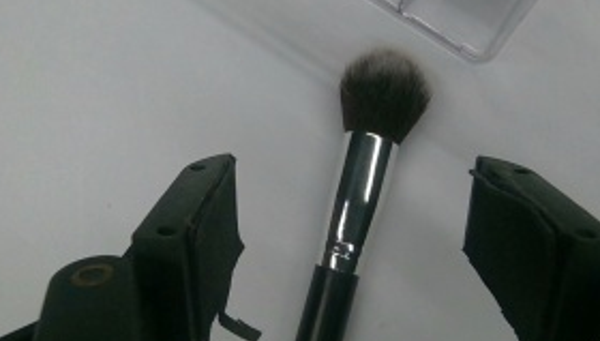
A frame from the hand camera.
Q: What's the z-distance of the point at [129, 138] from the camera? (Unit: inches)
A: 7.8in.
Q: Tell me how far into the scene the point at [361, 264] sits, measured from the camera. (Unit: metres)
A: 0.173m.
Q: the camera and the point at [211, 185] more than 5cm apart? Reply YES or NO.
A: YES.
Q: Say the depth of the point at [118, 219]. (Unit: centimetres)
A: 19.1cm.
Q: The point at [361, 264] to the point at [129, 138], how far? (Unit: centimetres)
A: 10.9cm.
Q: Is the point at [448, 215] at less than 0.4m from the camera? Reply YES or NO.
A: YES.
